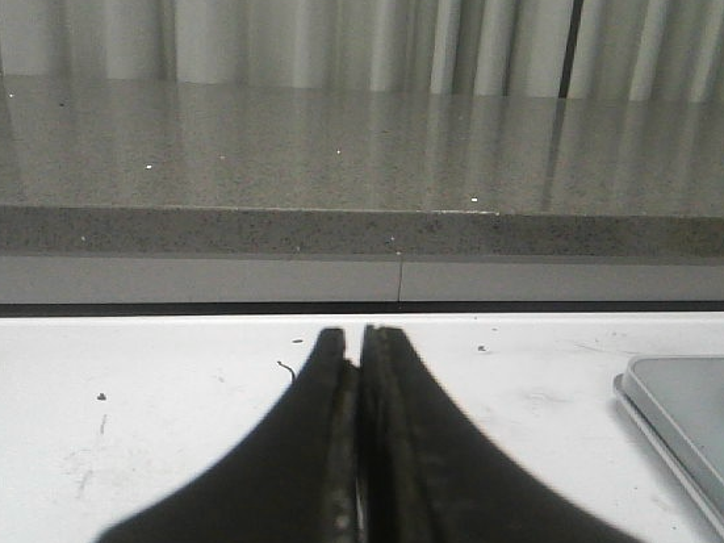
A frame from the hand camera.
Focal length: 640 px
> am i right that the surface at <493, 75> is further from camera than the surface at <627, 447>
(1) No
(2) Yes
(2) Yes
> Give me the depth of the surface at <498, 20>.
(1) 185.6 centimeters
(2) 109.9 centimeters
(2) 109.9 centimeters
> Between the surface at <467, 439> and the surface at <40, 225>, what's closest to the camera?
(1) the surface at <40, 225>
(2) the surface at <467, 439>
(2) the surface at <467, 439>
